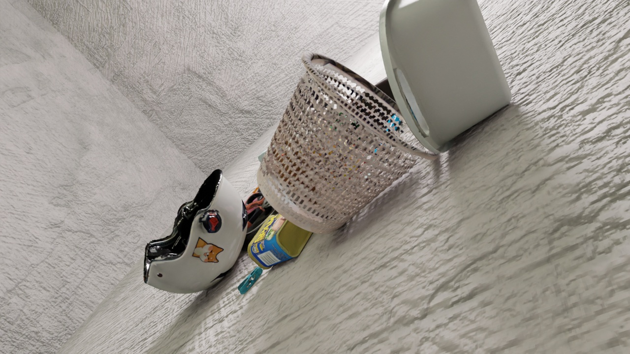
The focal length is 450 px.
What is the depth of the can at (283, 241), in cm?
75.9
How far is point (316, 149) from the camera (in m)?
0.74
